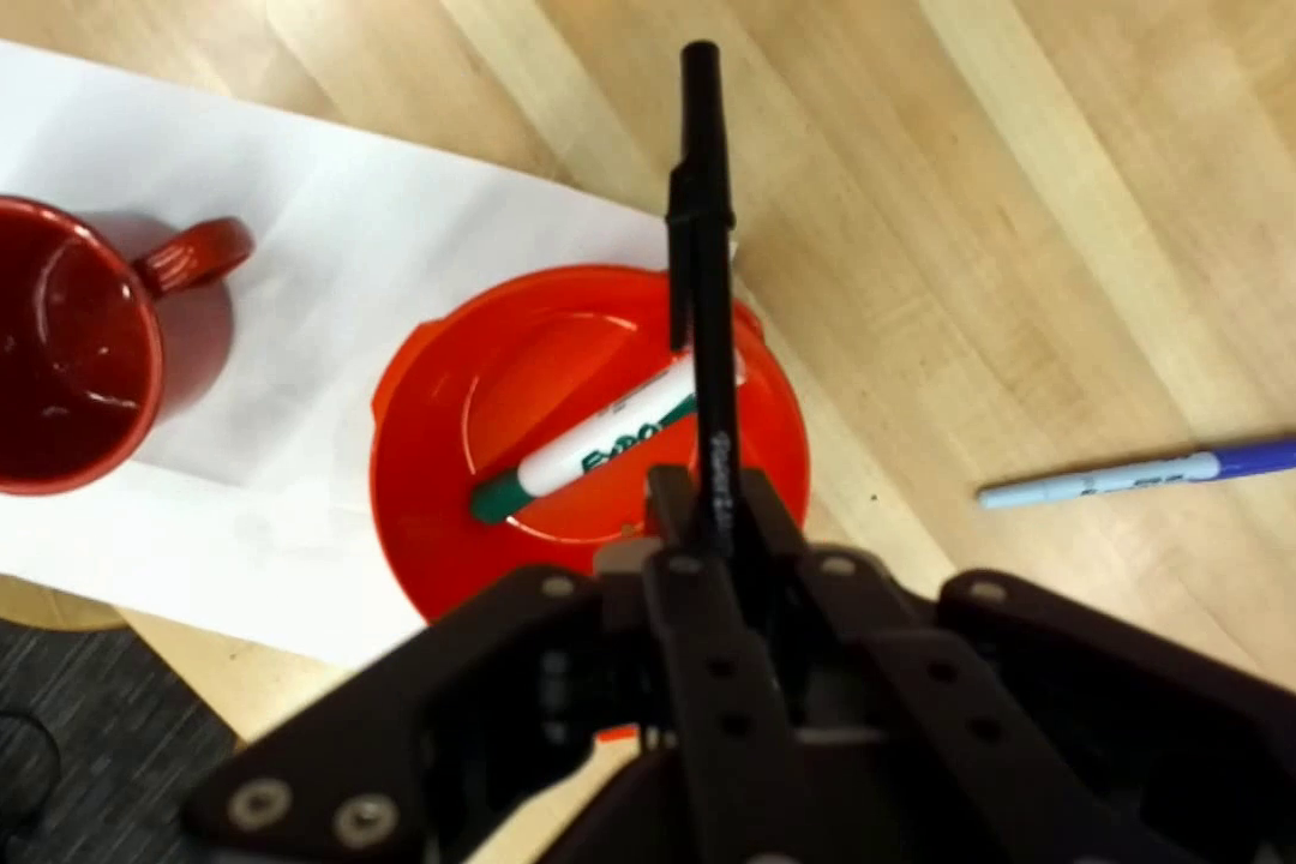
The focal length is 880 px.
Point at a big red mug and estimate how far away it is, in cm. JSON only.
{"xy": [40, 340], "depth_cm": 34.8}
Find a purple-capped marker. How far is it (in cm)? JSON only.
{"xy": [1223, 463], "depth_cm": 34.4}
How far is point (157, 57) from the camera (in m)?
0.33
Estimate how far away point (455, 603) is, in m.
0.30
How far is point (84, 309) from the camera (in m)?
0.35
